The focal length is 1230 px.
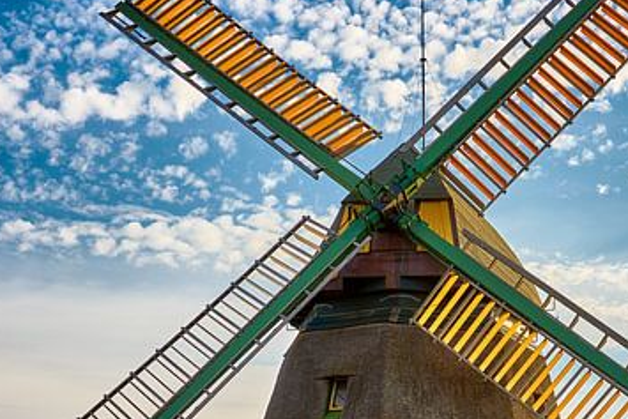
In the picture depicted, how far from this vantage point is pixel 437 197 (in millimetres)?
18002

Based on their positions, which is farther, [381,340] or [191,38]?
[191,38]

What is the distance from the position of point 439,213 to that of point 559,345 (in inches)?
109

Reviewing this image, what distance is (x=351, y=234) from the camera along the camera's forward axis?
1749cm

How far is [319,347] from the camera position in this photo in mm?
17635

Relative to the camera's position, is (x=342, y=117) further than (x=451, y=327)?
Yes

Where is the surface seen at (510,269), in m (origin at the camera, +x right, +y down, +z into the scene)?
(2.88, 0.88, 17.90)

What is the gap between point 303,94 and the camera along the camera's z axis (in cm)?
1965

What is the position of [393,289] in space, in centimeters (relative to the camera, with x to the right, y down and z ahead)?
(113, 113, 1746)

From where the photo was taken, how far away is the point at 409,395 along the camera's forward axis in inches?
649

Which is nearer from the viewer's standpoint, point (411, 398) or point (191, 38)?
point (411, 398)

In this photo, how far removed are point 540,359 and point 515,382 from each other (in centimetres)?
55

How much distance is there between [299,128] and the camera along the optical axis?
1912 centimetres

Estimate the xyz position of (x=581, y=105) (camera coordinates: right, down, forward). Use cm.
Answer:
(396, -155, 1811)

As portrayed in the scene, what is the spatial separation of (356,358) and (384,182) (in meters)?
2.62

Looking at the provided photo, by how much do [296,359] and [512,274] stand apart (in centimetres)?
339

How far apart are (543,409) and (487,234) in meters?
3.33

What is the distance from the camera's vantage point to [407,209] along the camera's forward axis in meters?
17.6

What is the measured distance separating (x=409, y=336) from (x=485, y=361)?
3.75ft

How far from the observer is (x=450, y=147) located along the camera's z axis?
58.6ft

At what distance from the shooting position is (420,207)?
17985 millimetres
